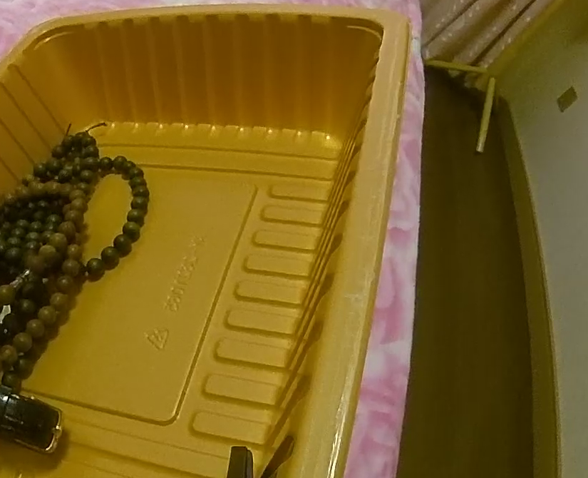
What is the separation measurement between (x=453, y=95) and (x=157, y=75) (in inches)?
71.99

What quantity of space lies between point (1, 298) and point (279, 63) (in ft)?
0.554

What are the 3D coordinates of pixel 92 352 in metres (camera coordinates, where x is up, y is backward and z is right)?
(-0.043, -0.196, -0.080)

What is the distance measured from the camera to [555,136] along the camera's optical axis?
1.622 meters

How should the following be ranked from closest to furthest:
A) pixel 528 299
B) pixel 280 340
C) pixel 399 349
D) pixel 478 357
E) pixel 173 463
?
pixel 173 463 → pixel 280 340 → pixel 399 349 → pixel 478 357 → pixel 528 299

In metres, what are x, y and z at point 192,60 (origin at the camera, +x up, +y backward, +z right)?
(0.095, -0.265, -0.051)

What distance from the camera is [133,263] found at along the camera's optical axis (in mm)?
225

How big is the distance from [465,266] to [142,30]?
1259 mm

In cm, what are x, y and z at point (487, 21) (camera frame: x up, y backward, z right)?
(79.0, -169.4, 67.9)

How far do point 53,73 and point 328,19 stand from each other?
14.9cm

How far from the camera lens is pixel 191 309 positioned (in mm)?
211

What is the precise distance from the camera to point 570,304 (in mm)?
1269

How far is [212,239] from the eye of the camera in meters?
0.234

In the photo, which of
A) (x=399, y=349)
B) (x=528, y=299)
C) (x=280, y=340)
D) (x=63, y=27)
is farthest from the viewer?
(x=528, y=299)

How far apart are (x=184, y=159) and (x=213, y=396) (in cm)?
13.1

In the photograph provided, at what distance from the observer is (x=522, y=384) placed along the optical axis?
1231 millimetres

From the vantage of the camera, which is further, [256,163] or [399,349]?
[399,349]

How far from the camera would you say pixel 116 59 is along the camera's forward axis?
0.270 metres

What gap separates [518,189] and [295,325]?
1.673m

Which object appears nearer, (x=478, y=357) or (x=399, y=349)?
(x=399, y=349)

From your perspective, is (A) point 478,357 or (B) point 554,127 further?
(B) point 554,127

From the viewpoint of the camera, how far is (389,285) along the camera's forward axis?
1.101 feet

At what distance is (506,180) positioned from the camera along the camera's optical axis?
1.744m
